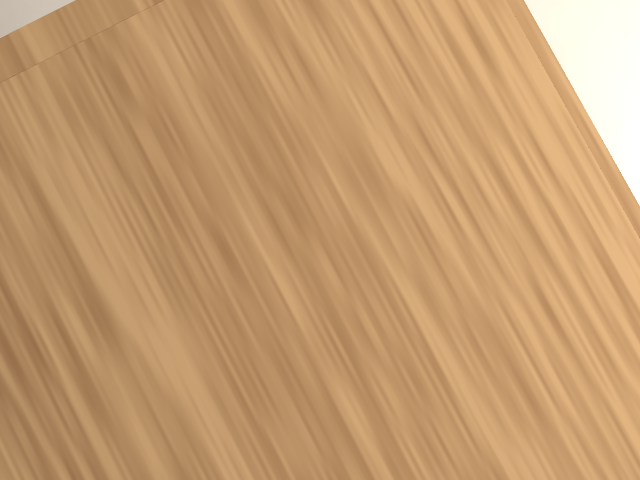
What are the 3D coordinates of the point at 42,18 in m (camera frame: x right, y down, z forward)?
(-0.070, -0.056, 0.276)

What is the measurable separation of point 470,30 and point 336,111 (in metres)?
0.040

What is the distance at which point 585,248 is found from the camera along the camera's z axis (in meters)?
0.271

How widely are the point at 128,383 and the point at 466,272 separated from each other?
8.7 centimetres

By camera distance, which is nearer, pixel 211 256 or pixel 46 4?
pixel 211 256

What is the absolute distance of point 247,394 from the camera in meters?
0.267

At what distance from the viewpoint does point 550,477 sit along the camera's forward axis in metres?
0.265

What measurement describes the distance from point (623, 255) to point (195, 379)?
109 millimetres

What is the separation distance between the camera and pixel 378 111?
274mm

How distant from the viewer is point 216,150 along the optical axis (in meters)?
0.273

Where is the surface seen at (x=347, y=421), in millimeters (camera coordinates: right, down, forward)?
(7, 44, 266)

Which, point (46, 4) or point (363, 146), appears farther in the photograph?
point (46, 4)

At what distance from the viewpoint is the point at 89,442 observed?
0.265 m

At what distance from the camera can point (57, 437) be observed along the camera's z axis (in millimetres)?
265

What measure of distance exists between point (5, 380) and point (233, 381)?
0.055 meters

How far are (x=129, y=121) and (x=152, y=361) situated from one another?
0.196 feet

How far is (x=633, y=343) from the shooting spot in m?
0.268

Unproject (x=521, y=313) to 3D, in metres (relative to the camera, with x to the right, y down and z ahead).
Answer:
(0.049, 0.018, 0.269)

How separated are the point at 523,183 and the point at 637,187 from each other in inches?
19.24

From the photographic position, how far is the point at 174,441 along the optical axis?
0.265 m
